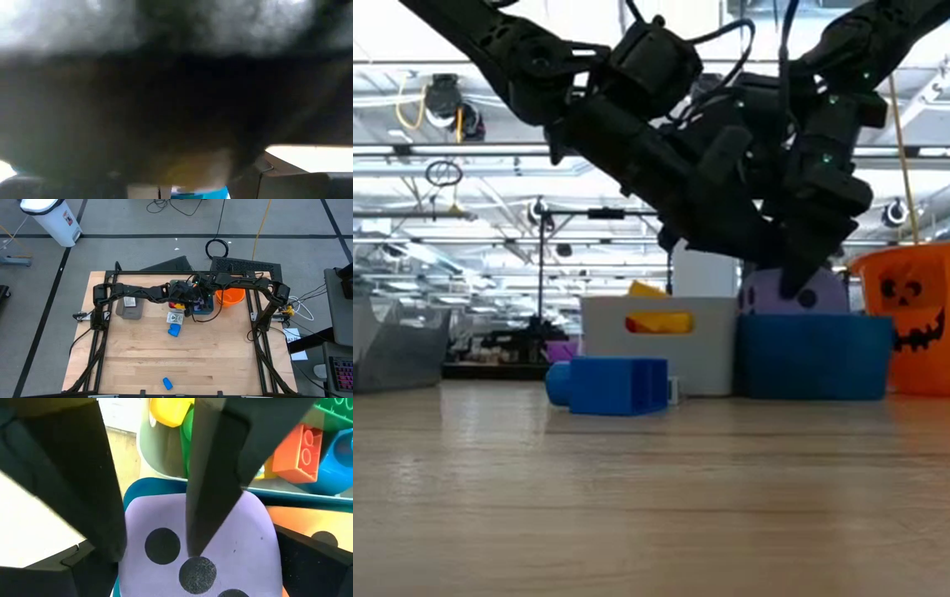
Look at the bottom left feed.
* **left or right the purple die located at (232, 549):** right
